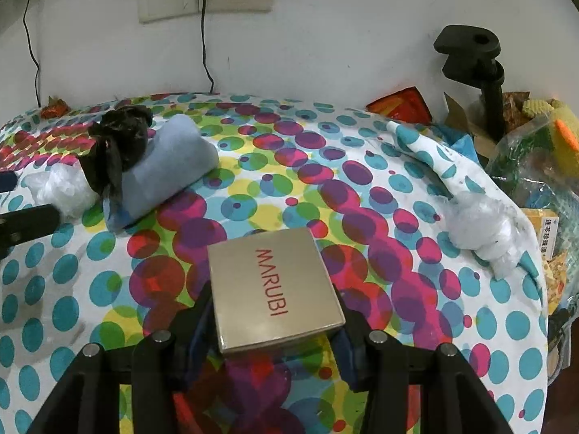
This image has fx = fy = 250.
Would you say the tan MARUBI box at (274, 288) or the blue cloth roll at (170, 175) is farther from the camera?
blue cloth roll
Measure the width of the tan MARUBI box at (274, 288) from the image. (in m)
0.043
